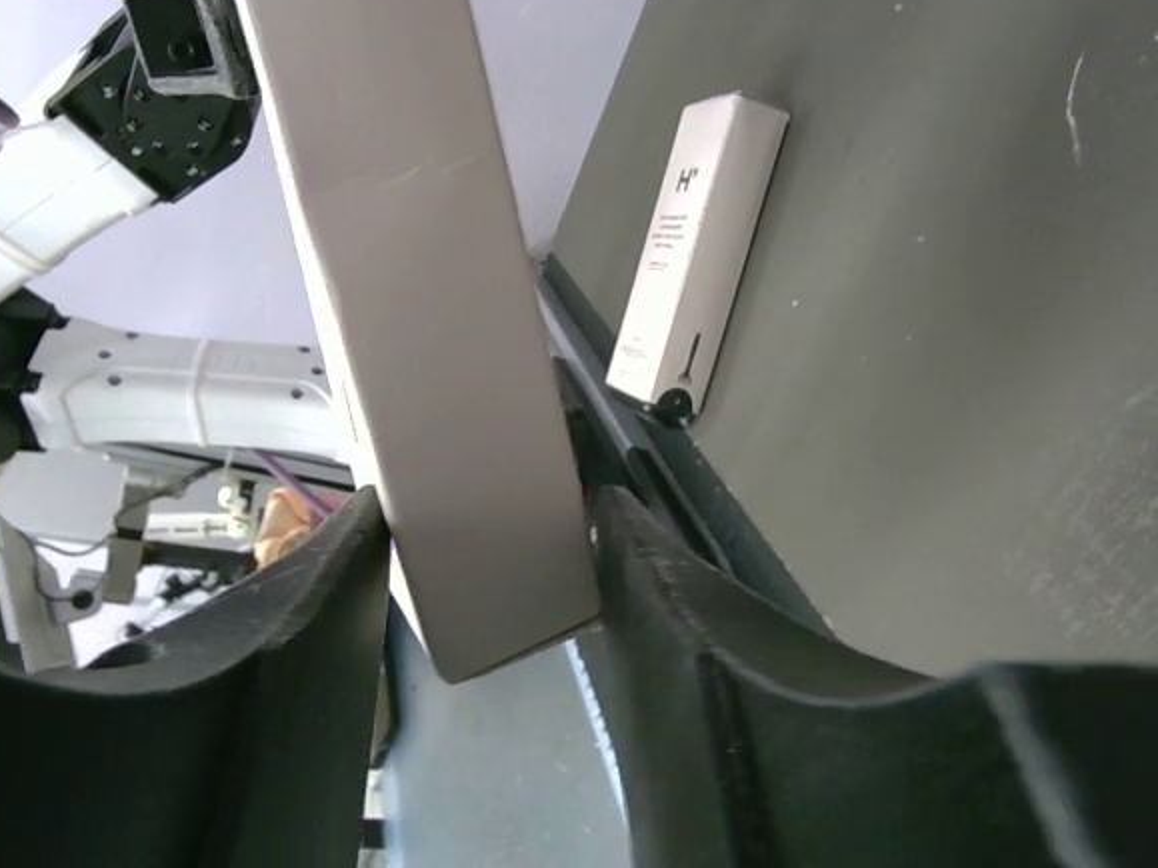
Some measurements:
Along whichever side is longest, how long is the white box seen at (729, 137)? Report lengths in meters. Just the number. Answer: 0.165
What's the depth of the white box seen at (729, 137) in this frame? Report lengths in meters. Just the number. Answer: 0.396
